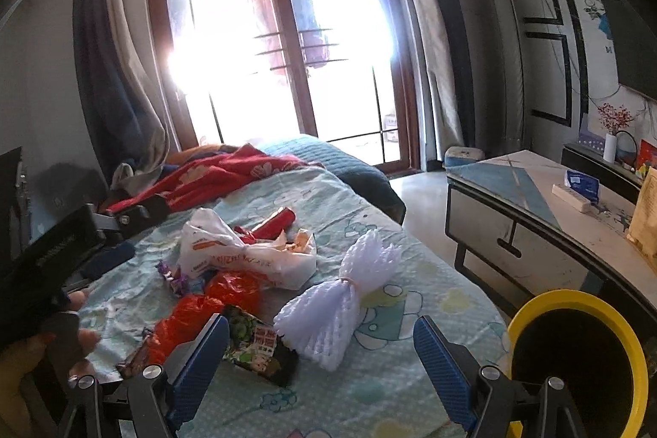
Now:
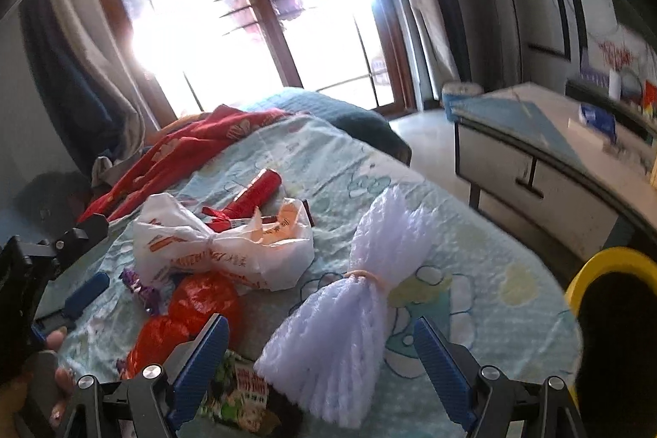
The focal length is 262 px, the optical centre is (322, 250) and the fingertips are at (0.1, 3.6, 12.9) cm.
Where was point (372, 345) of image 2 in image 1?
[347, 320]
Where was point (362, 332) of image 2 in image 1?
[342, 311]
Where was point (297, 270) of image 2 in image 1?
[304, 277]
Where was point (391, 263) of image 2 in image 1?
[366, 276]
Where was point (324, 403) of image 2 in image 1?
[314, 349]
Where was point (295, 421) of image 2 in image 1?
[290, 371]
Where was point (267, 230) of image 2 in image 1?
[286, 247]
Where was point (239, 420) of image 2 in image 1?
[251, 363]
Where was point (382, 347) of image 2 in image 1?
[353, 326]
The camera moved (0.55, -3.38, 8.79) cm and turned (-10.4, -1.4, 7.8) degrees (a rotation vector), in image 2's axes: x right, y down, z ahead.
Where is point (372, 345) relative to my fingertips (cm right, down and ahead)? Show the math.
In image 1: (347, 320)
Lens distortion: small
With the camera's turn undone = (347, 320) rotated by (10.4, 1.4, -7.8) degrees = (358, 267)
Shift in y = 267 - 345 = -78 px
Pixels from centre = 267 - 250 = 17 px
Depth = (focal length * move down - pixels from centre * move ahead) / shift = (262 * (-3.38) - 17 * 8.79) / (-78) = (-885.56 - 149.43) / (-78) = -1034.99 / (-78) = 13.3 cm
Right of the camera: about 2.7 cm
Down from the camera: about 5.2 cm
Offset = (right, down, depth) - fingertips = (2.7, 5.2, 13.3) - (0.1, 3.6, 12.9) = (2.6, 1.6, 0.4) cm
Between the fingers? maybe
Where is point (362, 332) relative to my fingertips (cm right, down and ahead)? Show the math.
In image 1: (342, 311)
Lens distortion: small
With the camera's turn undone = (342, 311) rotated by (10.4, 1.4, -7.8) degrees = (353, 259)
Shift in y = 259 - 332 = -73 px
Pixels from centre = 259 - 250 = 9 px
Depth = (focal length * move down - pixels from centre * move ahead) / shift = (262 * (-3.38) - 9 * 8.79) / (-73) = (-885.56 - 79.11) / (-73) = -964.67 / (-73) = 13.2 cm
Right of the camera: about 2.1 cm
Down from the camera: about 4.4 cm
Offset = (right, down, depth) - fingertips = (2.1, 4.4, 13.2) - (0.1, 3.6, 12.9) = (2.0, 0.8, 0.3) cm
Between the fingers? maybe
